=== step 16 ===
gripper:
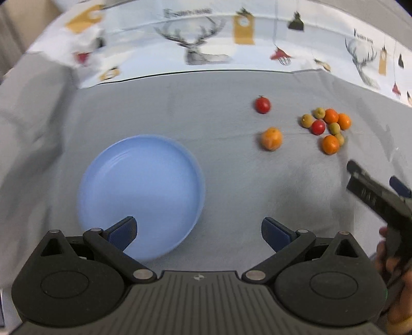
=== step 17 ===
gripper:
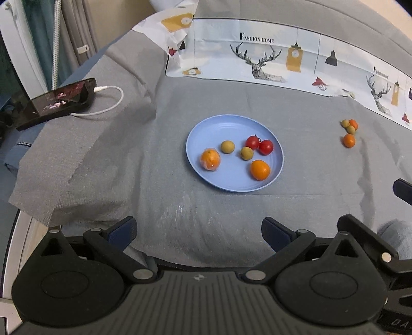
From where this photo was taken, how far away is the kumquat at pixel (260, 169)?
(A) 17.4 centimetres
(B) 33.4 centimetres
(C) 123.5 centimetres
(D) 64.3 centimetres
B
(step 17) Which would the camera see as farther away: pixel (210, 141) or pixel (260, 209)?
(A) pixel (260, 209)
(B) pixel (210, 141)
B
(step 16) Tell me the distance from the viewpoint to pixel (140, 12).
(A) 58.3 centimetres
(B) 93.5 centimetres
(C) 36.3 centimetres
C
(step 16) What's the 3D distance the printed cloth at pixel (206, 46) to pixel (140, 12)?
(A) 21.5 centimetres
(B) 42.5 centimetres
A
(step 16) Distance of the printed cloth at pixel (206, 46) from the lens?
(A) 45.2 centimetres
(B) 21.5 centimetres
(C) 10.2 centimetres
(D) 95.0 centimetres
A
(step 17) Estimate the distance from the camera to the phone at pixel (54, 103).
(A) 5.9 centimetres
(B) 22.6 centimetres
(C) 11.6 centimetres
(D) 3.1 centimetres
B
